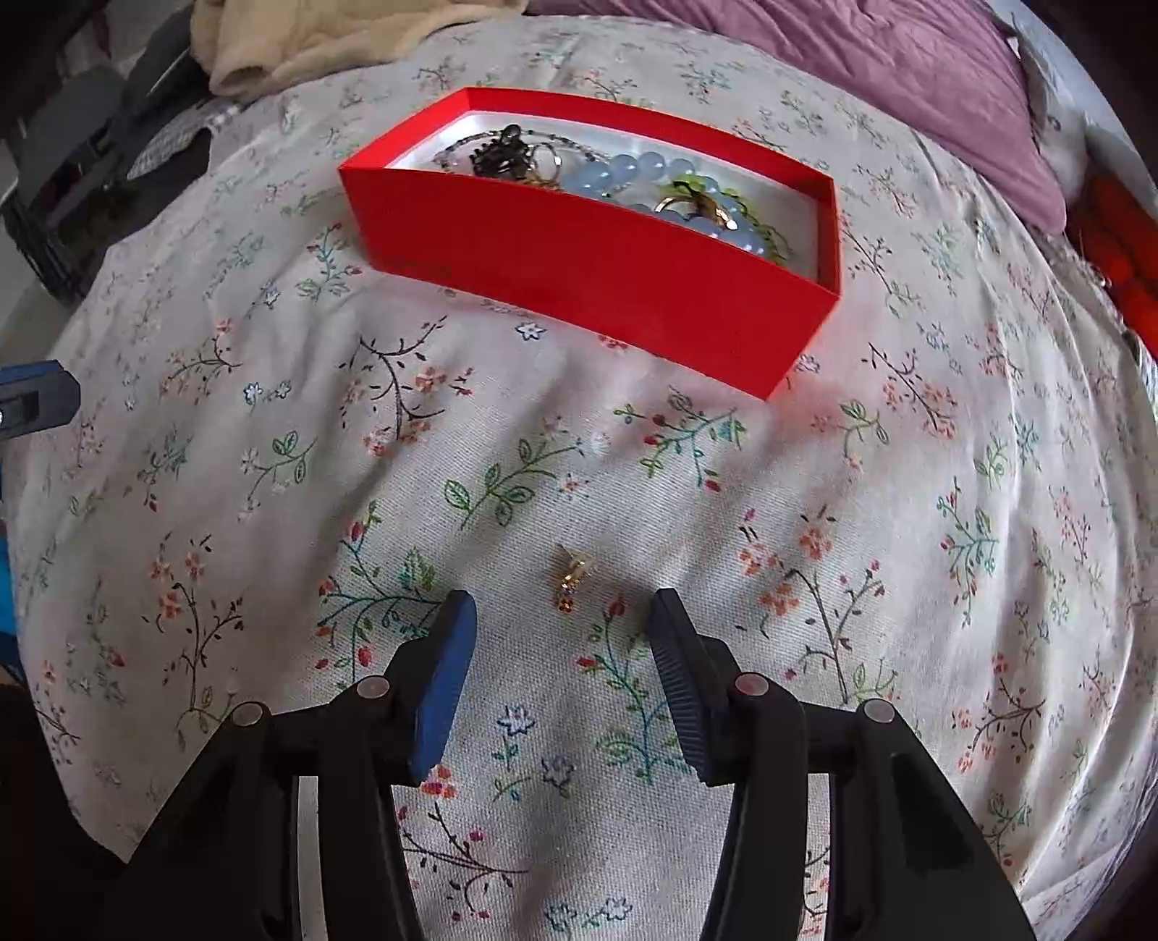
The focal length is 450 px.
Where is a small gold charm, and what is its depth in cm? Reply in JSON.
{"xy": [580, 567], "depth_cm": 12.5}
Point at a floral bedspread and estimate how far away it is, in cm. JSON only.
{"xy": [303, 446], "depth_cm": 13.8}
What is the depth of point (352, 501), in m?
0.129
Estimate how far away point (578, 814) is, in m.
0.094
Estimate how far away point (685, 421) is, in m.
0.141
